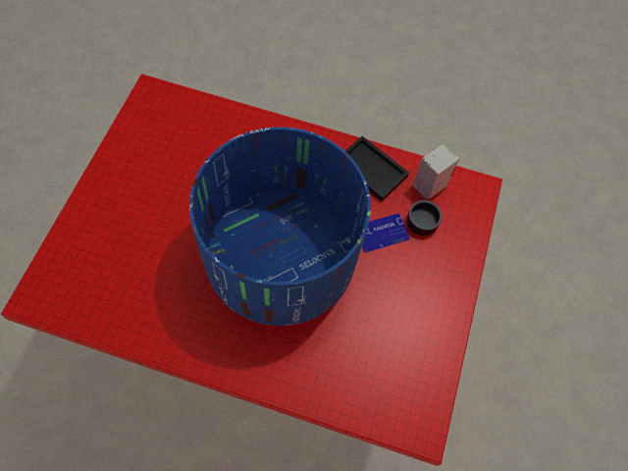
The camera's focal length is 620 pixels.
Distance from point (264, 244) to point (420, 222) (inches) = 11
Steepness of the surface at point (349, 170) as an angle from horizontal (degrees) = 89
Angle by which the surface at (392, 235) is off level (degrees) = 0
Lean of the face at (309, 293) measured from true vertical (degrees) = 0
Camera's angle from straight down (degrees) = 27
